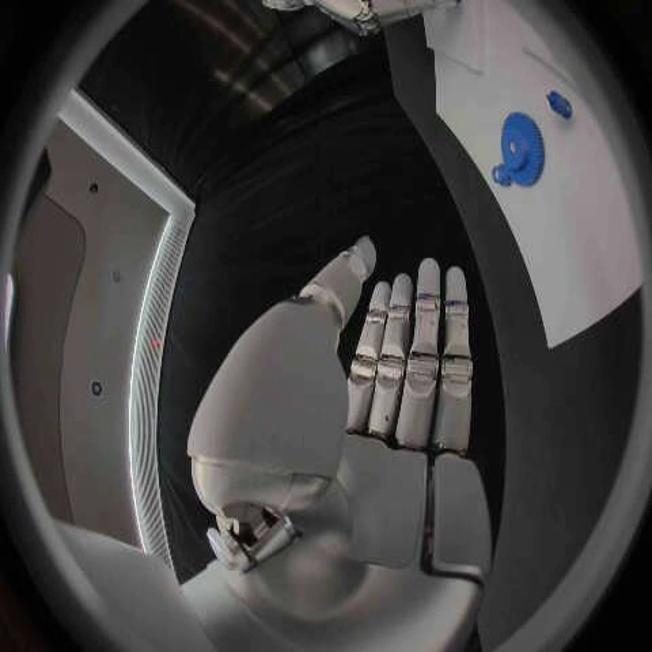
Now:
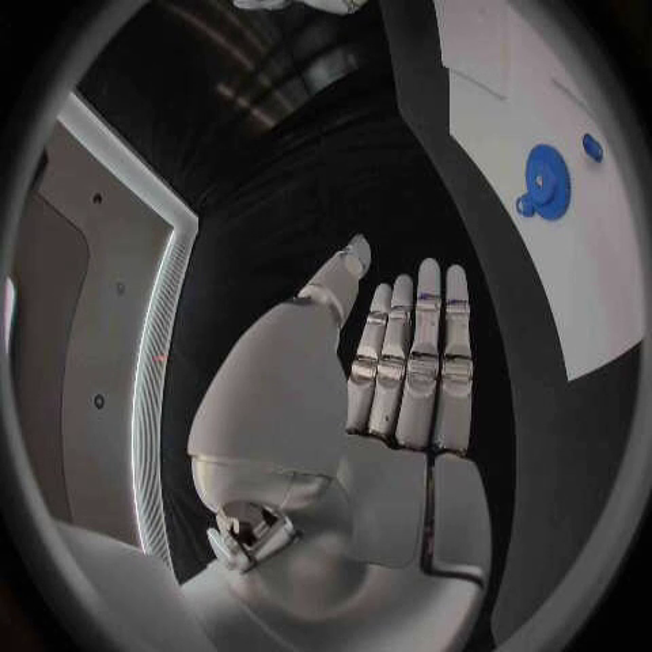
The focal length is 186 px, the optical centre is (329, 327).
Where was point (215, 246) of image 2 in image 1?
[212, 231]
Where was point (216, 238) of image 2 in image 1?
[213, 223]
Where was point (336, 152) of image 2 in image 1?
[332, 137]
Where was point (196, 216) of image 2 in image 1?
[192, 202]
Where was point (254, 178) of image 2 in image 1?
[251, 163]
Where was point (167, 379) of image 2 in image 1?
[164, 366]
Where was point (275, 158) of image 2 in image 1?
[271, 142]
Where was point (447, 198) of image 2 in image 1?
[442, 183]
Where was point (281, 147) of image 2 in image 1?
[278, 132]
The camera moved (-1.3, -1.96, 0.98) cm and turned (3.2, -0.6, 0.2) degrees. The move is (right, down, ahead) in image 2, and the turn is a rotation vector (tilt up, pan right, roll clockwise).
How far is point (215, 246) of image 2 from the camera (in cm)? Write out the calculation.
In image 1: (212, 231)
Lens distortion: too large to triangulate
Depth ≈ 125.5 cm
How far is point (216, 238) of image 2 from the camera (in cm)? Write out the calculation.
In image 1: (213, 223)
Lens distortion: too large to triangulate
Depth ≈ 128.1 cm
